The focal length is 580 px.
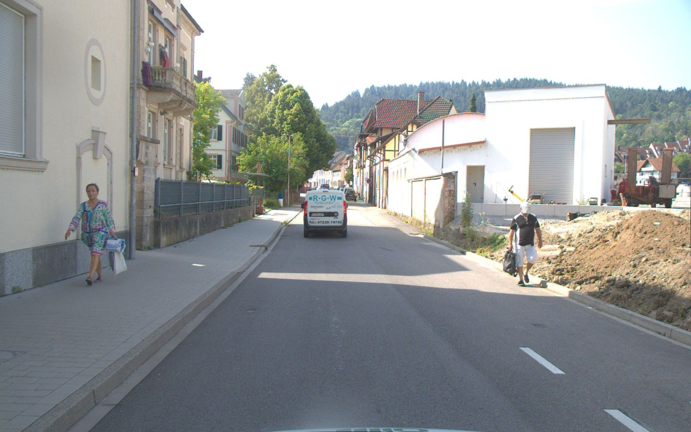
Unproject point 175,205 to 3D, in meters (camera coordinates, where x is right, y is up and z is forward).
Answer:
(-5.42, 0.22, 17.94)

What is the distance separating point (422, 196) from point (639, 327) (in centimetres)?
2114

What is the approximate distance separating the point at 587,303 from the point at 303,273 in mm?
5943

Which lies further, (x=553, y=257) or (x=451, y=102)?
(x=451, y=102)

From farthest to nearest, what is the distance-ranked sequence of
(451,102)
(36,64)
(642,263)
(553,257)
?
(451,102), (553,257), (642,263), (36,64)

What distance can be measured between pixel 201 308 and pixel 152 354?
99.7 inches

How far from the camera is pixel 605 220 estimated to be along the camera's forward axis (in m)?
18.7

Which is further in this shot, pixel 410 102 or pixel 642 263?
pixel 410 102

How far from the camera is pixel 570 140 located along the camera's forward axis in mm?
30811

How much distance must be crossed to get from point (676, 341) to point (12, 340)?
7.72 metres

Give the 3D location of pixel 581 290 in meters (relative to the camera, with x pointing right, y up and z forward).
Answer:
(4.39, -1.41, 11.06)

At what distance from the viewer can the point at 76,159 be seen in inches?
415

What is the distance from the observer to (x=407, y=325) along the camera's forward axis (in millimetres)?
7596

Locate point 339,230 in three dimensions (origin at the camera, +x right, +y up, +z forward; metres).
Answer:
(-0.44, -0.68, 22.53)

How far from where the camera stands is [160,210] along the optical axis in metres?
16.1

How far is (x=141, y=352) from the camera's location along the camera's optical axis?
19.0ft

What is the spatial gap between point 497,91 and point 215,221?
1737 centimetres

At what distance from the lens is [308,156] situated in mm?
68064

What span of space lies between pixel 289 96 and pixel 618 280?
61290 millimetres

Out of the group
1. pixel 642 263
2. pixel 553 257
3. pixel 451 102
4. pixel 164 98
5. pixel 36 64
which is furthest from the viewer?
pixel 451 102

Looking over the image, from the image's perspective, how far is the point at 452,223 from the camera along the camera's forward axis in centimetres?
2333

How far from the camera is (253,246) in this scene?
1856cm
